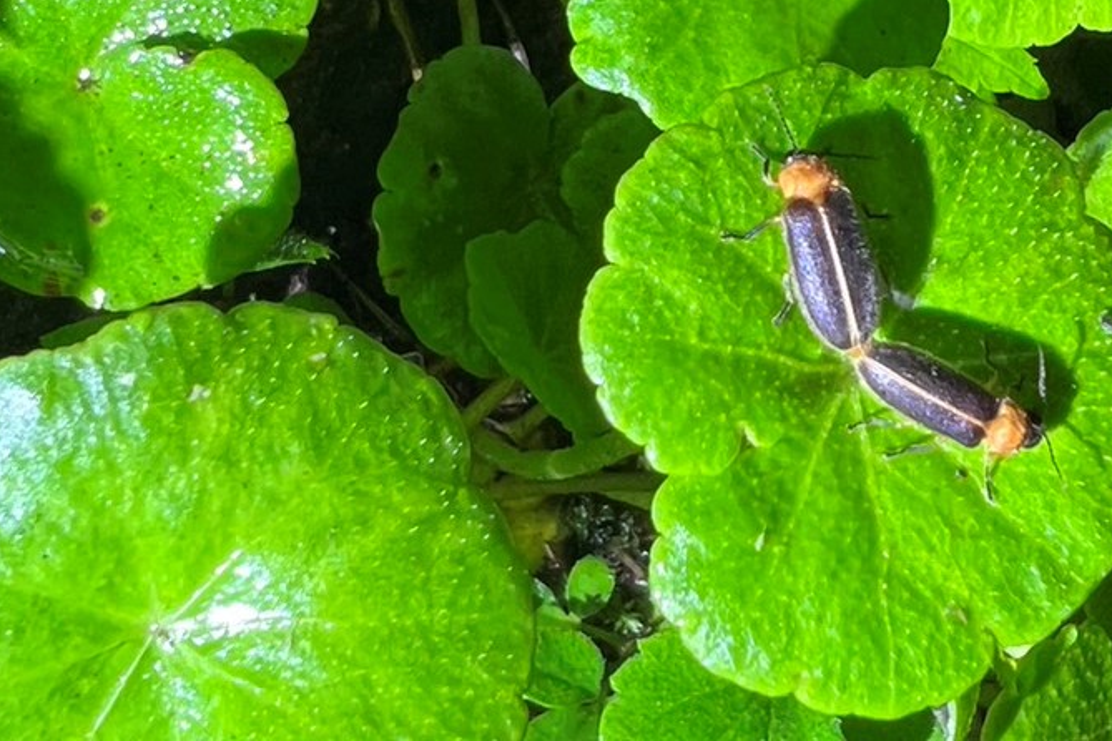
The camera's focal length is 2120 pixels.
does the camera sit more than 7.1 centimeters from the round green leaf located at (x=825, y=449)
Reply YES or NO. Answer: YES
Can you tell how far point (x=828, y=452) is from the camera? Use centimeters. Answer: About 11.4 centimeters from the camera.
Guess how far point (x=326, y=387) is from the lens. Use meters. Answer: Approximately 0.109 meters.
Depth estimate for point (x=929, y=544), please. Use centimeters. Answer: It's about 11.3 centimeters away.
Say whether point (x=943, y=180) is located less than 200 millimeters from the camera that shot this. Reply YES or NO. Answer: YES
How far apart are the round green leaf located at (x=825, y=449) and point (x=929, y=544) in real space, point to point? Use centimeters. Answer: It's about 0.7 centimeters.
